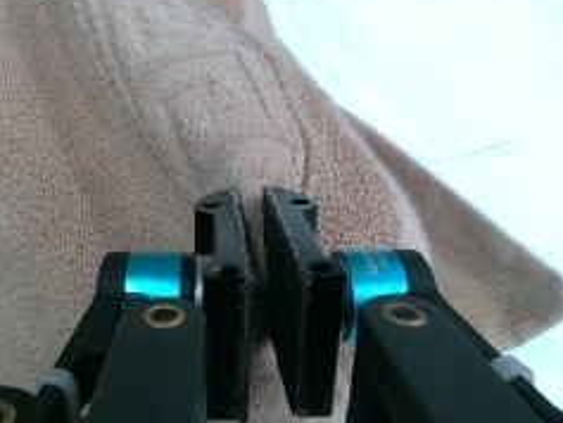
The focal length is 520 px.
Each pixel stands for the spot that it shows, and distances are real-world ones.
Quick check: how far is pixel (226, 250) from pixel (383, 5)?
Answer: About 11 inches.
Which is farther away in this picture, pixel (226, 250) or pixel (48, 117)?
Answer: Pixel (48, 117).
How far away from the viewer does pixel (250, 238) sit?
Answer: About 4 inches.
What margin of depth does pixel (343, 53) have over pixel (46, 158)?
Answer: About 6 inches.
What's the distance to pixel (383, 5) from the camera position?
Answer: About 13 inches.
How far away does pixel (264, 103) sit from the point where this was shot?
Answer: About 6 inches.
